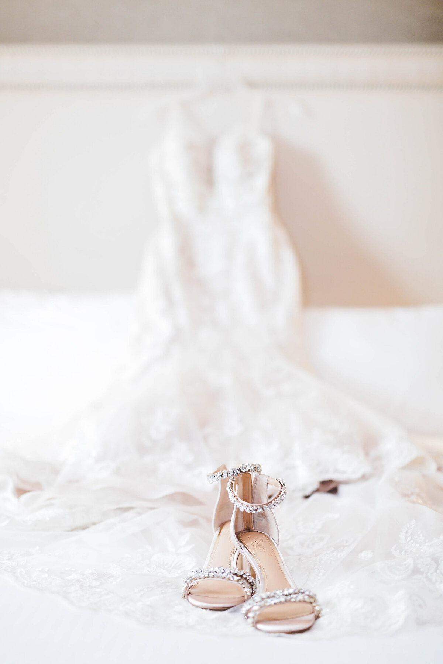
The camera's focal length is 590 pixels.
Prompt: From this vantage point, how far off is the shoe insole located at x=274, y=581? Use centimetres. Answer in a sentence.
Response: Seen from the camera, the shoe insole located at x=274, y=581 lies at a depth of 70.3 centimeters.

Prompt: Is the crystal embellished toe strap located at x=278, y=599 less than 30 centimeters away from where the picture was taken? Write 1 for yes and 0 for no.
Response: 0

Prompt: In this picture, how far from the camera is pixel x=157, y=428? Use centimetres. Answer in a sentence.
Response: The estimated depth of pixel x=157, y=428 from the camera is 112.6 centimeters.

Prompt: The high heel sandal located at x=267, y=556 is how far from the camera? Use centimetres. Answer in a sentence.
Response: The high heel sandal located at x=267, y=556 appears at a camera distance of 75.1 centimeters.

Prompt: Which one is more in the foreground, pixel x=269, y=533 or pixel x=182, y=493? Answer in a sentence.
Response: Checking pixel x=269, y=533 against pixel x=182, y=493, the one with less depth is pixel x=269, y=533.

